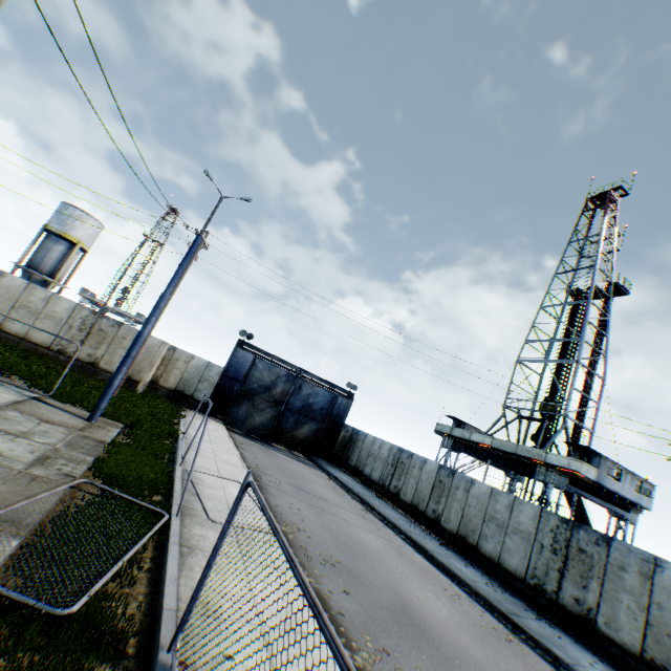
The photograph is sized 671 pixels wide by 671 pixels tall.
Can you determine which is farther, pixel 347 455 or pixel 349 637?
pixel 347 455

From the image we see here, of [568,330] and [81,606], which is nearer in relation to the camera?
[81,606]

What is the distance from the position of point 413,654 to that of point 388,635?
54 cm

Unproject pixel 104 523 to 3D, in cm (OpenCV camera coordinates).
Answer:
(-418, 340, 606)

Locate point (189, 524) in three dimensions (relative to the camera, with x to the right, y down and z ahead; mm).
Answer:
(-3215, 4160, 7375)

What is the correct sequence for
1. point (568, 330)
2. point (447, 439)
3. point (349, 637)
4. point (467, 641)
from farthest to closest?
point (568, 330), point (447, 439), point (467, 641), point (349, 637)

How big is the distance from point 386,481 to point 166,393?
16430 millimetres

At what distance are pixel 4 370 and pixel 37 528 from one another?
11.5 m

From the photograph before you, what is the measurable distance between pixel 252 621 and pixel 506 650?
24.1 feet

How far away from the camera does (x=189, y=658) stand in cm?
409

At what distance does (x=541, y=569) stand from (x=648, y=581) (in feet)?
11.0

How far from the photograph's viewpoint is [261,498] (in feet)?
12.4

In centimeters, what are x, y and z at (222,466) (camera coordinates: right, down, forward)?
(-441, 511, 1314)

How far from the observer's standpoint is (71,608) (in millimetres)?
4051

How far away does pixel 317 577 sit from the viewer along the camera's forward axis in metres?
7.98

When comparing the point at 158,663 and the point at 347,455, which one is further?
the point at 347,455

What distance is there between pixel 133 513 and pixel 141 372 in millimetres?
15380

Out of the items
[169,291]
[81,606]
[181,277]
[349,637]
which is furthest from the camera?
[181,277]

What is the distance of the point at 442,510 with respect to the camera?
17.8 metres

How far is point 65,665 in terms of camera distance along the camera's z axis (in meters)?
3.47

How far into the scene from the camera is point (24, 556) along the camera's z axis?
468cm

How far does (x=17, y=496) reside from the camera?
227 inches

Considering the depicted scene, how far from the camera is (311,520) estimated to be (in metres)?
11.9
